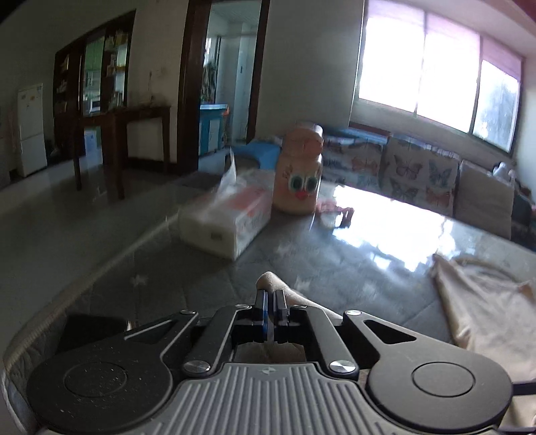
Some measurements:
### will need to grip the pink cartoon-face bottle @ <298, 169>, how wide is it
around 0.079 meters

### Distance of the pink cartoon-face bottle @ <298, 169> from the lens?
around 0.408 meters

